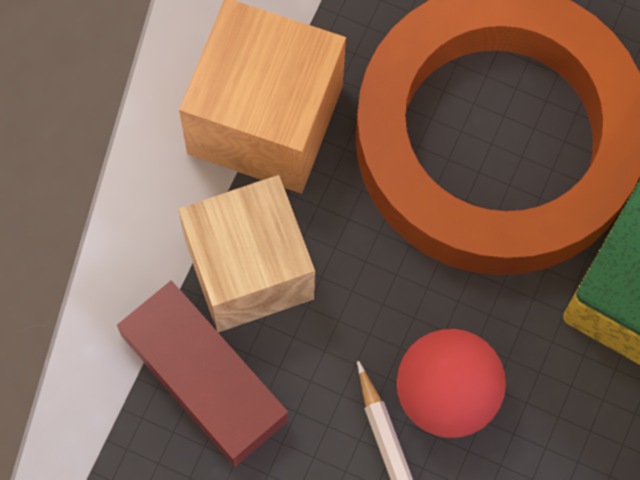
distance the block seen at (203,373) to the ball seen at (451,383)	3.6 inches
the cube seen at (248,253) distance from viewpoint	24.6 inches
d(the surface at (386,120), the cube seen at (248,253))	3.1 inches
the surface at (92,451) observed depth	25.3 inches
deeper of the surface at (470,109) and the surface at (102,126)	The surface at (102,126)
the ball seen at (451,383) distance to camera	24.1 inches
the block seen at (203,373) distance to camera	24.9 inches
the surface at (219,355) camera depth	25.0 inches
